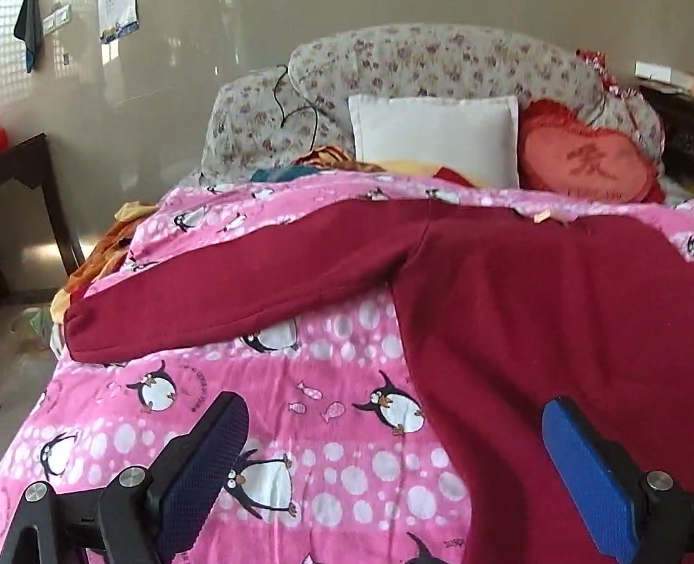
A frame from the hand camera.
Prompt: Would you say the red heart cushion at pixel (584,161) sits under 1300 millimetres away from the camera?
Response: Yes

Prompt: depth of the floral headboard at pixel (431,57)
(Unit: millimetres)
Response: 852 millimetres

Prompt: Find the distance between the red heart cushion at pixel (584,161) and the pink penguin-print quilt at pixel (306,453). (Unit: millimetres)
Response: 897 millimetres

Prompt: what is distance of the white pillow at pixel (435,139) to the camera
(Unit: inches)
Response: 31.5 inches

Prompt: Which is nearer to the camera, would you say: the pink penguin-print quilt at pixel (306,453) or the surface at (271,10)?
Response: The pink penguin-print quilt at pixel (306,453)

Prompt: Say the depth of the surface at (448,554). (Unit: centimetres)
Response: 18.1 centimetres

